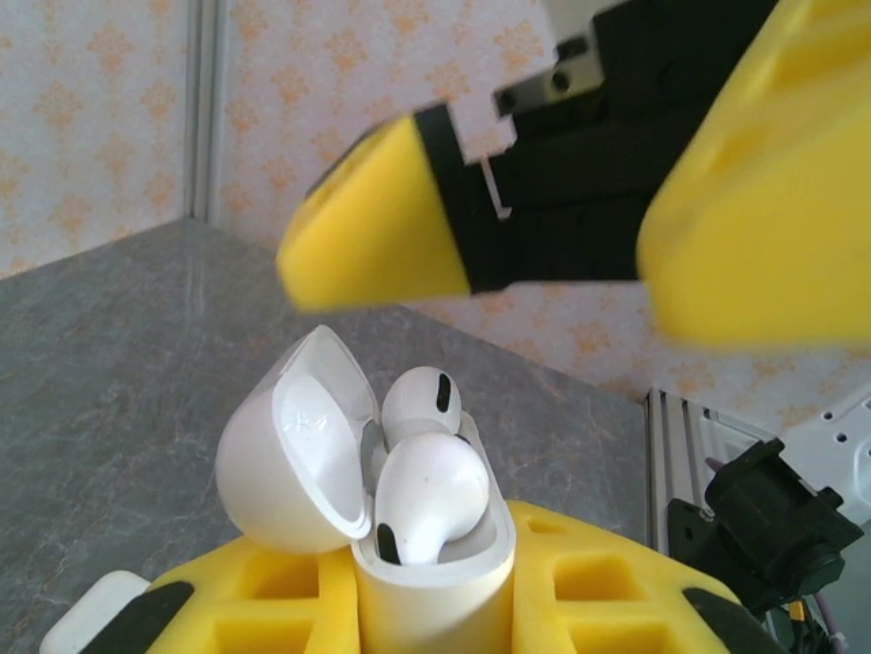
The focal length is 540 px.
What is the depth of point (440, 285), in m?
0.16
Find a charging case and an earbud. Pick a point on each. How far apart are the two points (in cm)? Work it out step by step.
Charging case: pixel (301, 448), depth ≈ 6.2 cm
Earbud: pixel (433, 484), depth ≈ 6.6 cm
Gap in the image plane ≈ 1.6 cm
Depth gap = 6.6 − 6.2 = 0.4 cm
Distance = √(gap in the image plane² + depth gap²) = √(1.6² + 0.4²) = 1.6 cm
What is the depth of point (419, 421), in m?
0.09
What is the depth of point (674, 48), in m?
0.11
